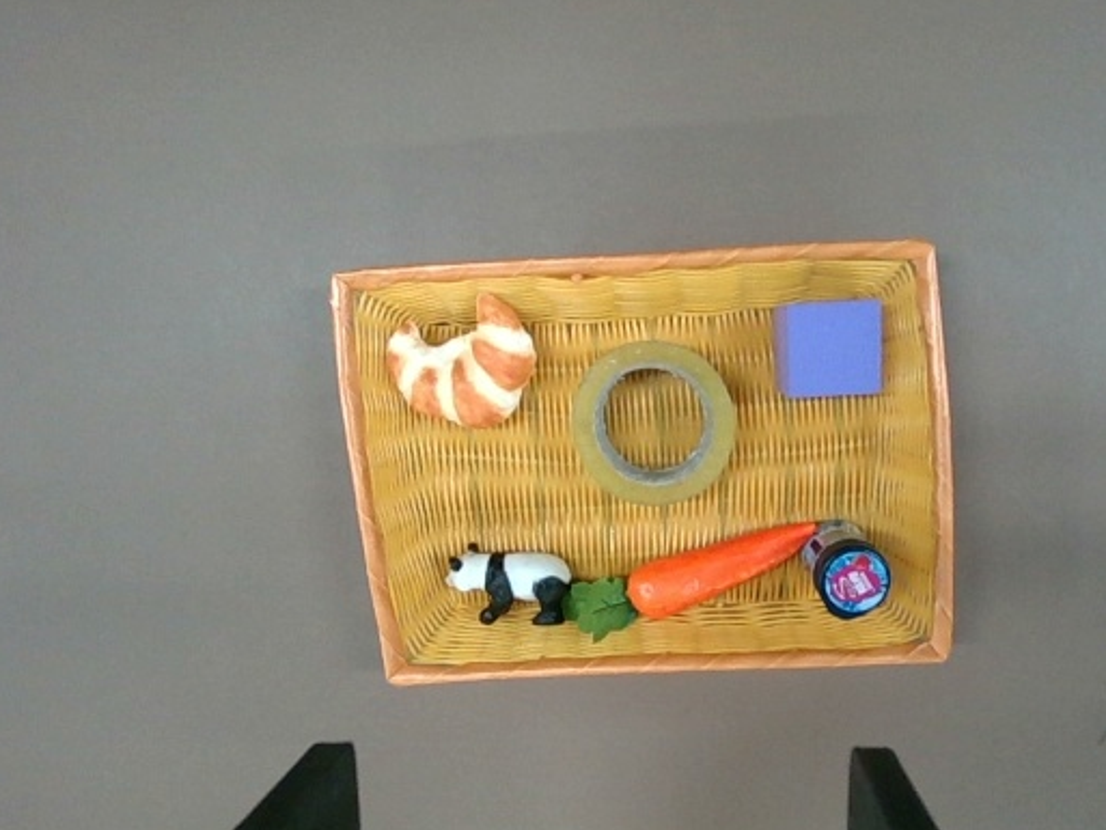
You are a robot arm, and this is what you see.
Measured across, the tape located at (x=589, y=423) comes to 4.3 in.
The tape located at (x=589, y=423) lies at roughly 22.3 in from the camera.
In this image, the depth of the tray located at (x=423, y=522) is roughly 24.2 in.
